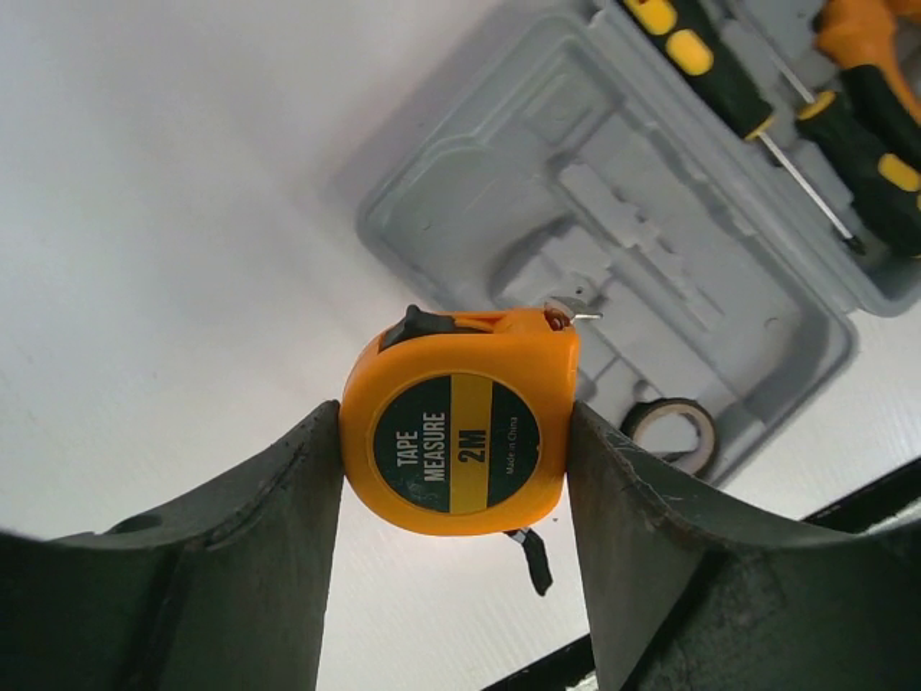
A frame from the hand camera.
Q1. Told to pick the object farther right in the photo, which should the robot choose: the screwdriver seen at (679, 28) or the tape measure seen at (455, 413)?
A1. The screwdriver.

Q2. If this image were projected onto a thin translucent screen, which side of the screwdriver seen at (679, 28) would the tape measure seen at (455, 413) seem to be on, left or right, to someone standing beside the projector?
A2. Left.

